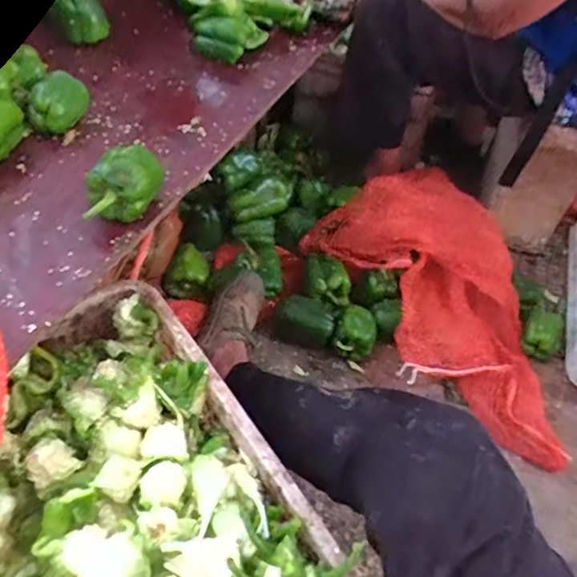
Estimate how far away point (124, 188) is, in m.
0.65
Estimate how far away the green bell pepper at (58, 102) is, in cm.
80.6
